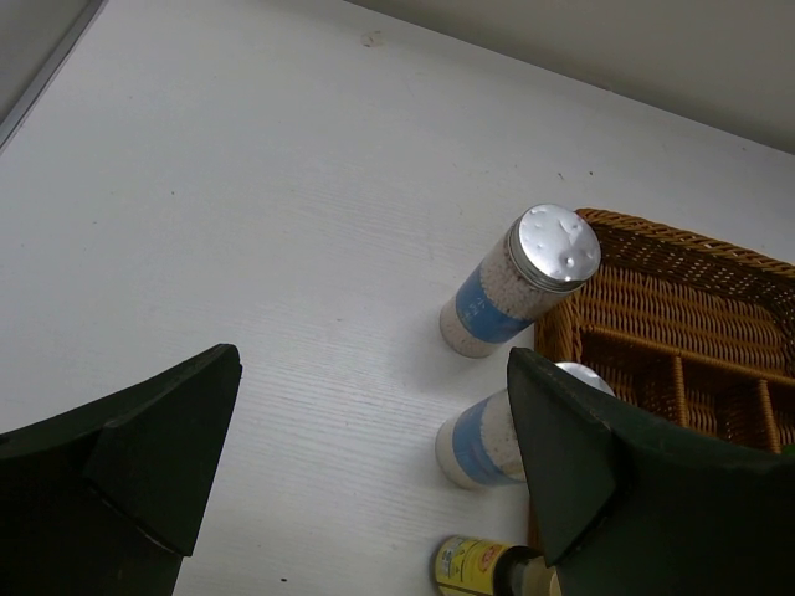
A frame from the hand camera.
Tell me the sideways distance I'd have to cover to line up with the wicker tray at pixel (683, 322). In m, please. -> 0.298 m right
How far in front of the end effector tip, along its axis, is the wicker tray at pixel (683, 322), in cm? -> 21.0 cm
